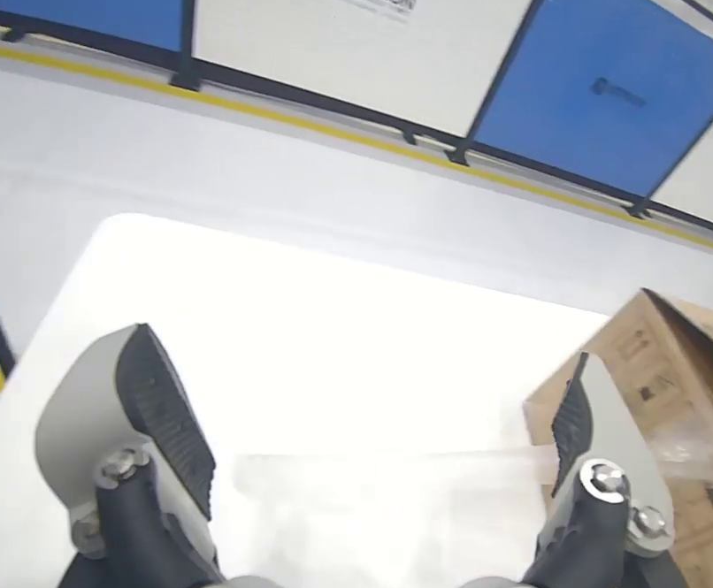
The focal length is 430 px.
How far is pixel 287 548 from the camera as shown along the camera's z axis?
0.256m

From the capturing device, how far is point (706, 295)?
2444 mm

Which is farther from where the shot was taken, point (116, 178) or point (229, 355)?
point (116, 178)

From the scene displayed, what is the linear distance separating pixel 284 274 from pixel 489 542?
12.07 inches

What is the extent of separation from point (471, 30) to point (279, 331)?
225.3 centimetres

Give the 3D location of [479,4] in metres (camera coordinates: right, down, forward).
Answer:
(0.569, -1.352, 2.039)

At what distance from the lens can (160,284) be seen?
15.01 inches

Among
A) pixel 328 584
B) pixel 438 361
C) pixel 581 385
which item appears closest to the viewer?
pixel 581 385

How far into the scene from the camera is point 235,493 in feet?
0.893

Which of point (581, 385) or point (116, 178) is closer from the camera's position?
point (581, 385)

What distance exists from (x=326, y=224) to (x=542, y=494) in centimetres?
144.2

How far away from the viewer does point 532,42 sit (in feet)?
7.113

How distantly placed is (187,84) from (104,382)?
236.7 cm

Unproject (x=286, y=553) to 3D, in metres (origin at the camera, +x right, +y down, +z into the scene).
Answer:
(-0.045, 0.166, 0.254)

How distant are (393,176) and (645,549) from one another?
2170 millimetres

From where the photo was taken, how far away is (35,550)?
0.217 meters

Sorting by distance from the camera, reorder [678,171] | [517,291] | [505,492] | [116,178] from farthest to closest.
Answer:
1. [678,171]
2. [517,291]
3. [116,178]
4. [505,492]

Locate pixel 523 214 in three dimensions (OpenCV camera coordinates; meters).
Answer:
(0.914, -0.434, 2.332)

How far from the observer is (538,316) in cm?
52.8

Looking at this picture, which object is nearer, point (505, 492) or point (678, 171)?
point (505, 492)

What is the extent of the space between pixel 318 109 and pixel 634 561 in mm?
2535

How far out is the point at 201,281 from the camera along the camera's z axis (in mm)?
398

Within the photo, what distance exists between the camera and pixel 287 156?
1.946 m
